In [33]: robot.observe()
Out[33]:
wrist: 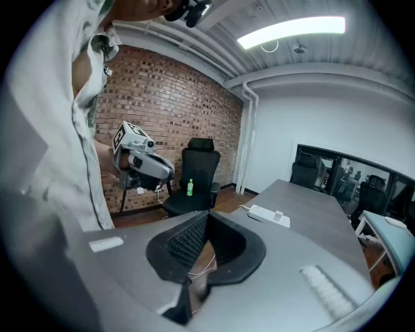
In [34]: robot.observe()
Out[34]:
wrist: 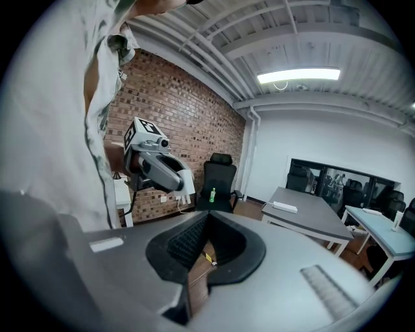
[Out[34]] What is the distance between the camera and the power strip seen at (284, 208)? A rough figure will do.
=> 0.6 metres
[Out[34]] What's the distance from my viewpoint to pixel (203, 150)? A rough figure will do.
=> 1.7 metres
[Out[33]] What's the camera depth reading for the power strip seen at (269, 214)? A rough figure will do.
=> 0.4 metres
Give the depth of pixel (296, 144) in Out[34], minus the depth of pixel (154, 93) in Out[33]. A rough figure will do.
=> 0.8 metres
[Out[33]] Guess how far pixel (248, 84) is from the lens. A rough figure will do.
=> 1.5 metres
